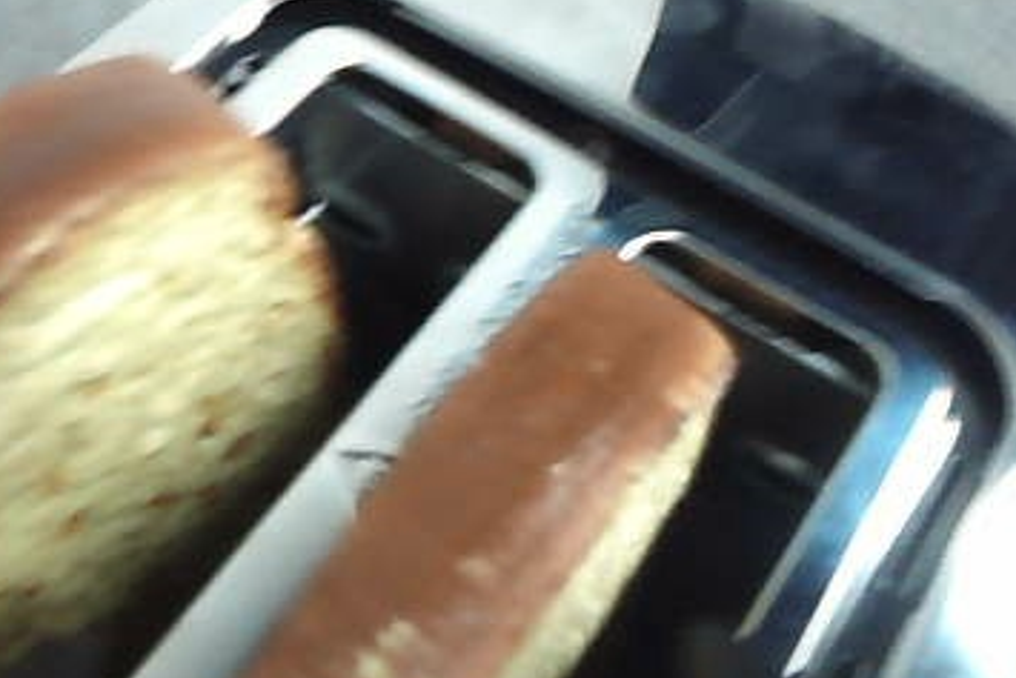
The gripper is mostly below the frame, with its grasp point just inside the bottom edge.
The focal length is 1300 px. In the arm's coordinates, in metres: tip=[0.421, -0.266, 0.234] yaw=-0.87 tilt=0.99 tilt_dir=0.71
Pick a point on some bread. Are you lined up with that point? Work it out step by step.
Bread: at (447, 607)
Going straight down, the gripper lands at: (407, 662)
Gap right in the image ≈ 0.003 m
Gap up in the image ≈ -0.004 m
Image right, in the arm's axes = (cos(yaw), sin(yaw)) = (cos(-0.87), sin(-0.87)) = (0.645, -0.764)
Image up, in the arm's axes = (-sin(yaw), cos(yaw)) = (0.764, 0.645)
Move = gap right * image right + gap up * image up = 0.003 * (0.645, -0.764) + (-0.004) * (0.764, 0.645) = (-0.001, -0.005) m
Goal = tip + move = (0.421, -0.266) + (-0.001, -0.005) = (0.420, -0.271) m
Length of the move = sqrt((-0.001)^2 + (-0.005)^2) = 0.005 m
Lined up (within 0.02 m)? 0.005 < 0.02, so yes
